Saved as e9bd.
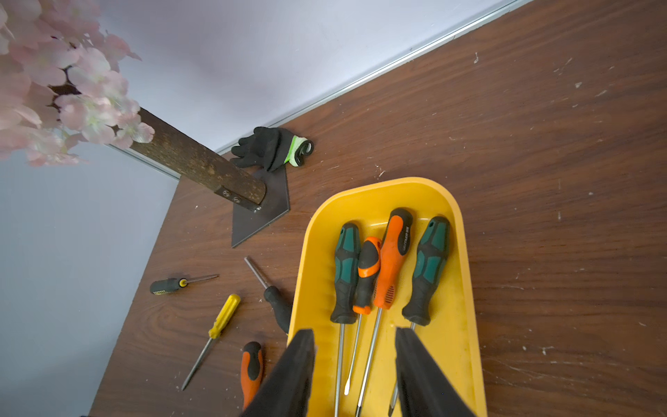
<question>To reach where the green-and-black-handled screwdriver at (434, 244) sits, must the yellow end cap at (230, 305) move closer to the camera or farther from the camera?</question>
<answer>closer</answer>
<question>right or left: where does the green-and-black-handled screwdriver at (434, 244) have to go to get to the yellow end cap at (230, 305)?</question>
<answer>left</answer>
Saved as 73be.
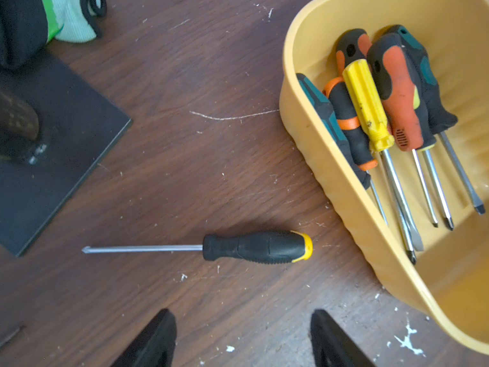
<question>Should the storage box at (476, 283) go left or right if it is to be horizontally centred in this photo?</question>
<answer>left</answer>
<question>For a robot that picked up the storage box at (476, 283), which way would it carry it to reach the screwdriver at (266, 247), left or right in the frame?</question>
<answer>left</answer>
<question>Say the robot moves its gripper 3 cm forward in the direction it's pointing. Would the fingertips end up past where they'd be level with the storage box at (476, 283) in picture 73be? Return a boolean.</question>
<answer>false</answer>
